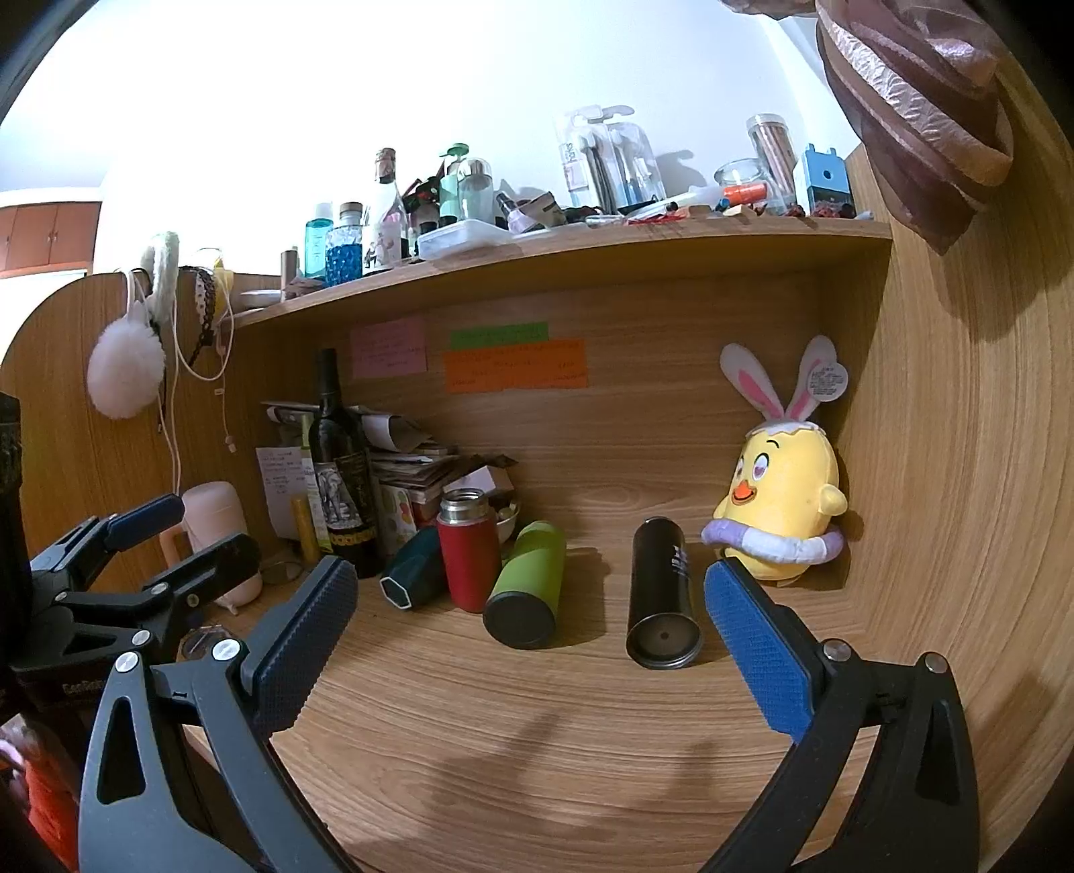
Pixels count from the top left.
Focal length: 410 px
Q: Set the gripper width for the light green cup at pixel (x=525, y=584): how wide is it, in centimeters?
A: 6.2 centimeters
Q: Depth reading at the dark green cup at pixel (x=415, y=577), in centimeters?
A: 41.8 centimeters
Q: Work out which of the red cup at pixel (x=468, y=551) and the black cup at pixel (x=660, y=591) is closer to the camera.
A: the black cup
